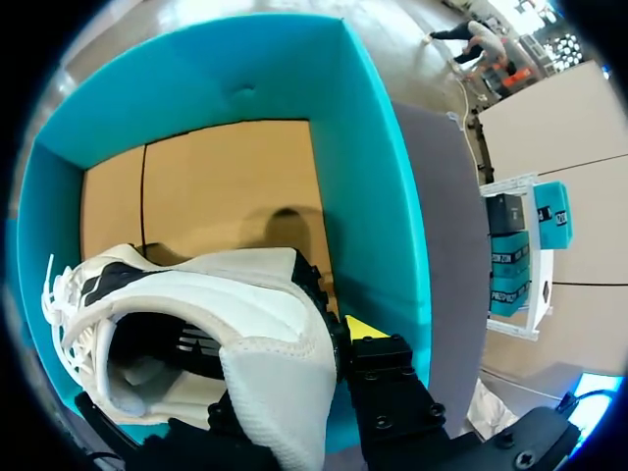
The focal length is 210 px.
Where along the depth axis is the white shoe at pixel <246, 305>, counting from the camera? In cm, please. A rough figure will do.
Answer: The white shoe at pixel <246, 305> sits about 7 cm away.
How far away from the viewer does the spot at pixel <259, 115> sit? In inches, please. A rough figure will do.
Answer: I'd say 8 in.
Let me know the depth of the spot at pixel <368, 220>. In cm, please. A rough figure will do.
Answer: It's 13 cm away.
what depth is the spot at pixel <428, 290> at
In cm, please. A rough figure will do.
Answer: Close to 9 cm.
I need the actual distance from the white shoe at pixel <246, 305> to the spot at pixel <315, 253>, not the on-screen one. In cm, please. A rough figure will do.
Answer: Straight line: 15 cm.
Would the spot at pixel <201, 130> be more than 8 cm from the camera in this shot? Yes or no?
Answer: Yes.
